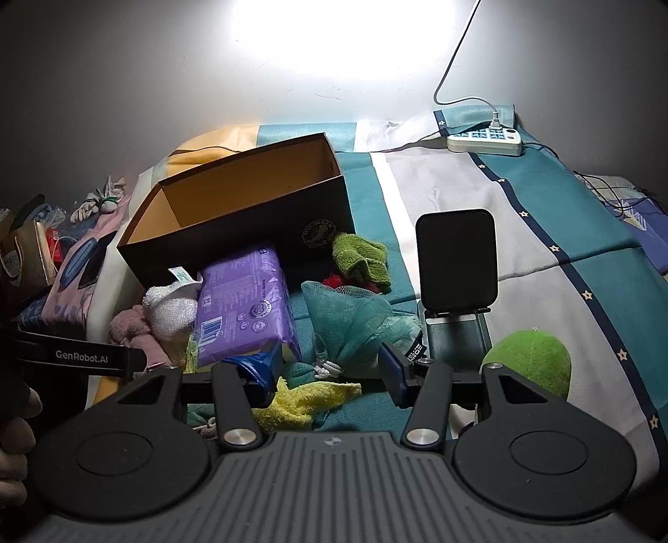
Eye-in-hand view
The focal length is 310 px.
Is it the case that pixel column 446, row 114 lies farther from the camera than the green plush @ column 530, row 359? yep
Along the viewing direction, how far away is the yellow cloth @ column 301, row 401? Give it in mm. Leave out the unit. 229
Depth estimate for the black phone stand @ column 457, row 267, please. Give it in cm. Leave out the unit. 25.0
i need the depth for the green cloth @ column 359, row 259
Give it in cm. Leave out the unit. 33.2
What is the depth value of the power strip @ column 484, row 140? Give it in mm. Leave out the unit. 560
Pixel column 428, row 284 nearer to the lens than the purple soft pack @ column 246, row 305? yep
